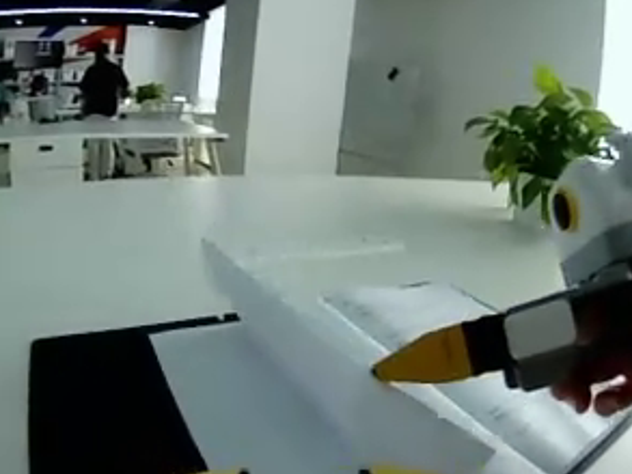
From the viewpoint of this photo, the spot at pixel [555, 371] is 18.9 cm away.
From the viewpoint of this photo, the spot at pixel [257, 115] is 286.9 cm away.
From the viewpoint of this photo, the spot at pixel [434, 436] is 18.5 cm away.
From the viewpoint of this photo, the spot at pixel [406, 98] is 332.8 cm away.
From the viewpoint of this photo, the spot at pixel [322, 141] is 319.5 cm away.
